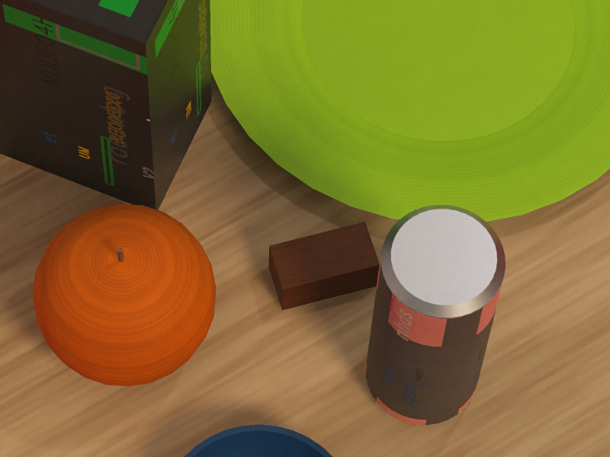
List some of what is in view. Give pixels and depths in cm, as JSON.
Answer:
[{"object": "can", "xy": [433, 313], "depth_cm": 100.3}]

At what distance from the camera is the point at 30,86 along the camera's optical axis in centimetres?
109.7

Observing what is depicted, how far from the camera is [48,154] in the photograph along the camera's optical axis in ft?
3.789

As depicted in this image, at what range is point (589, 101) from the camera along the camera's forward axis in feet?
3.896

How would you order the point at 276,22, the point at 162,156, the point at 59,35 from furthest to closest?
the point at 276,22
the point at 162,156
the point at 59,35

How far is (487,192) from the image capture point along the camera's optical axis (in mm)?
1161

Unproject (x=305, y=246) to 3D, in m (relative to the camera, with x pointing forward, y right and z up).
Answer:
(1.133, 0.000, -0.008)

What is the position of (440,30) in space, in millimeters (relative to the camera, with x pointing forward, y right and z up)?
(1210, 68, 100)

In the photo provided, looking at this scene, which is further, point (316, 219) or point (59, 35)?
point (316, 219)

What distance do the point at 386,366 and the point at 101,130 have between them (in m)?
0.173

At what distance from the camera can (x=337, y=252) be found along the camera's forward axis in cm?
113.2

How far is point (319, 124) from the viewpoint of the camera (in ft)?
3.864

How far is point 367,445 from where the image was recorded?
111.6cm

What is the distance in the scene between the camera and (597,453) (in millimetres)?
1118

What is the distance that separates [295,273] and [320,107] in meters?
0.101

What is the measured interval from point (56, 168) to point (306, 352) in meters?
0.153

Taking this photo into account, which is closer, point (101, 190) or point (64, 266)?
point (64, 266)

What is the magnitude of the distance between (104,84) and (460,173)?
0.198 meters
